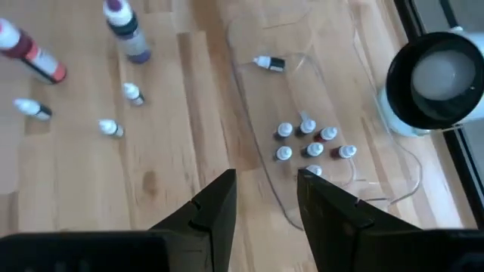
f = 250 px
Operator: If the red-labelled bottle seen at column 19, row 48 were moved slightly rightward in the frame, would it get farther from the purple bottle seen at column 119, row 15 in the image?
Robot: No.
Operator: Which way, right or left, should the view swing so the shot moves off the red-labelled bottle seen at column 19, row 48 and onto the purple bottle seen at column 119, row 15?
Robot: Right.
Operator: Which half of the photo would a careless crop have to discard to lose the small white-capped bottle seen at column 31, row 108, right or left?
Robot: Left.
